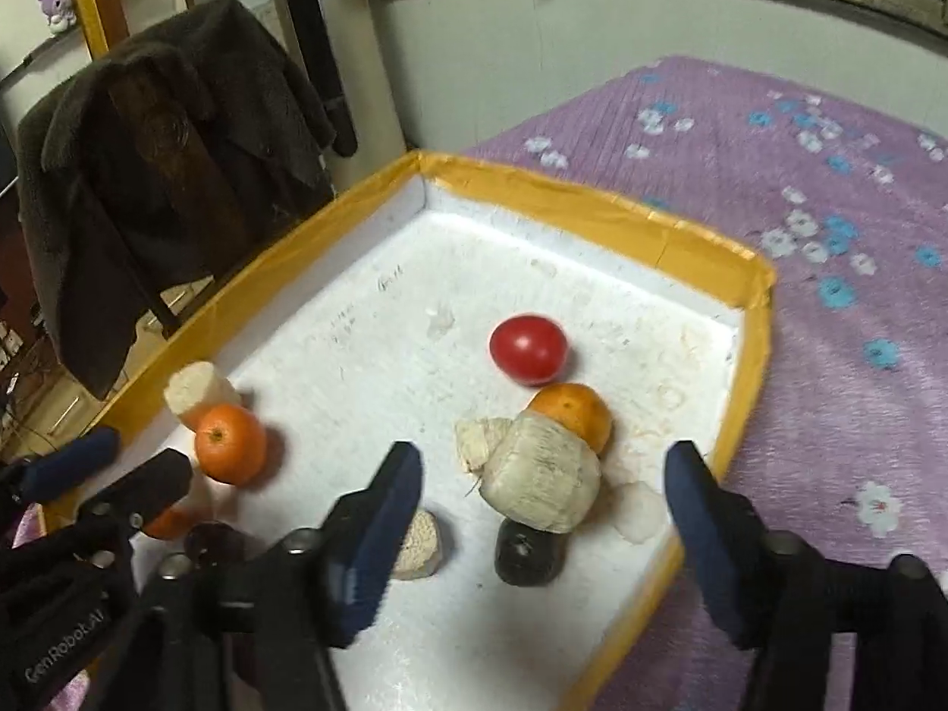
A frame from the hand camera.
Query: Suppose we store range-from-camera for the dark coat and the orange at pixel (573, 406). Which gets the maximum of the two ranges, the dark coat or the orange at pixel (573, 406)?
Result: The dark coat.
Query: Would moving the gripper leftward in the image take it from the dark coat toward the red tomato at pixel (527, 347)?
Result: No.
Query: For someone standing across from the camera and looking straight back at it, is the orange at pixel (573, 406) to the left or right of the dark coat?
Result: Left.
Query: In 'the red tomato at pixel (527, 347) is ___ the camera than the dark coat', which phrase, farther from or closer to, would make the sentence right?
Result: Closer to.
